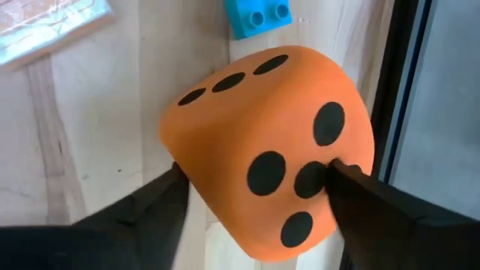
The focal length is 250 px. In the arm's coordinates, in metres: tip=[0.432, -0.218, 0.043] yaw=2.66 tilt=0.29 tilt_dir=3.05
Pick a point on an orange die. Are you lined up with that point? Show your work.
Orange die: at (274, 146)
Where the gripper would land: (262, 175)
Error right in the picture ≈ -0.005 m, ignoring height (the point only appears right of the landing spot because of the viewpoint)
Error up in the picture ≈ 0.020 m
Picture right, in the arm's axes = (cos(yaw), sin(yaw)) = (cos(2.66), sin(2.66)) = (-0.886, 0.463)
Picture up, in the arm's axes = (-sin(yaw), cos(yaw)) = (-0.463, -0.886)
Move = error right · picture right + error up · picture up = -0.005 · (-0.886, 0.463) + 0.020 · (-0.463, -0.886) = (-0.005, -0.020) m
Target = tip + move = (0.432, -0.218) + (-0.005, -0.020) = (0.427, -0.238) m
Length of the move = √((-0.005)² + (-0.020)²) = 0.021 m
Lined up (within 0.02 m)? 0.021 ≥ 0.02, so no
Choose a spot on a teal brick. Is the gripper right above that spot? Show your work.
Teal brick: at (257, 16)
Where the gripper would land: (262, 175)
Error right in the picture ≈ 0.007 m, ignoring height (the point only appears left of the landing spot because of the viewpoint)
Error up in the picture ≈ 0.071 m
Picture right, in the arm's axes = (cos(yaw), sin(yaw)) = (cos(2.66), sin(2.66)) = (-0.886, 0.463)
Picture up, in the arm's axes = (-sin(yaw), cos(yaw)) = (-0.463, -0.886)
Move = error right · picture right + error up · picture up = 0.007 · (-0.886, 0.463) + 0.071 · (-0.463, -0.886) = (-0.039, -0.060) m
Target = tip + move = (0.432, -0.218) + (-0.039, -0.060) = (0.393, -0.278) m
Length of the move = √((-0.039)² + (-0.060)²) = 0.072 m
Lined up (within 0.02 m)? 0.072 ≥ 0.02, so no
